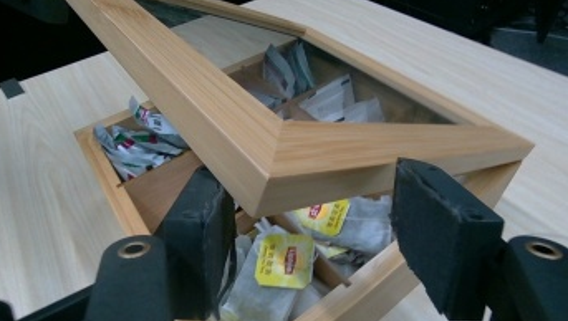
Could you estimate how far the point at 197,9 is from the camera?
around 0.262 m

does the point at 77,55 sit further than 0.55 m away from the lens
yes

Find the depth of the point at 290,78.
around 0.308 m

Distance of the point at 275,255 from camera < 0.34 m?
yes

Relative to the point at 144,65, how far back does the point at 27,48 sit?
around 0.812 m

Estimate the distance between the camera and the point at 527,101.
around 0.397 m

